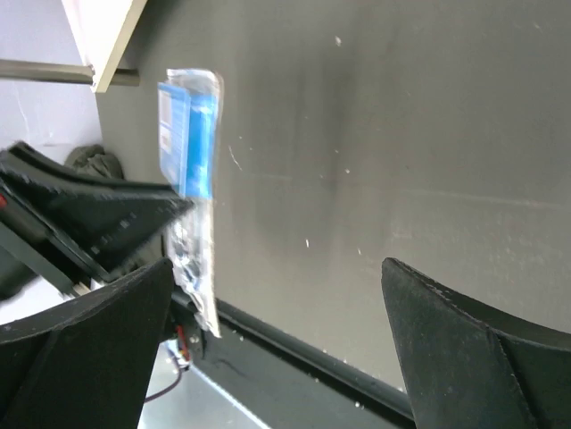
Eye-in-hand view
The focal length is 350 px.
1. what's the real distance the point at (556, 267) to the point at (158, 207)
Around 0.266 m, point to point.
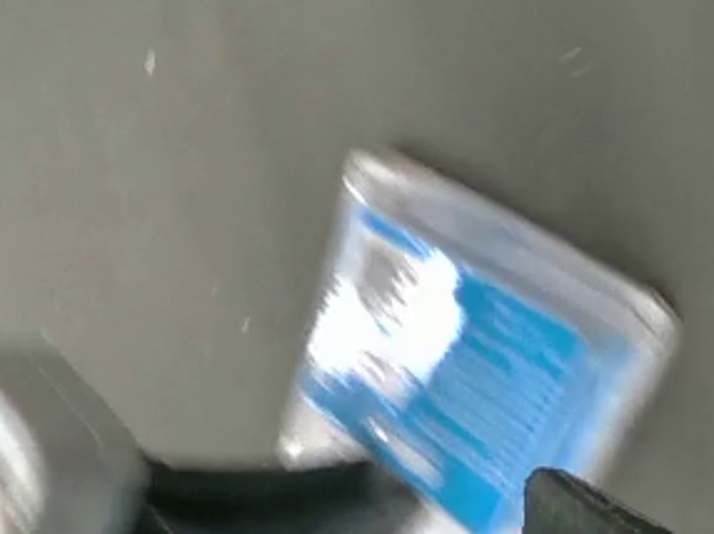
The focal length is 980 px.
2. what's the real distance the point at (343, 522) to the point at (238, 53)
Around 0.165 m, point to point.
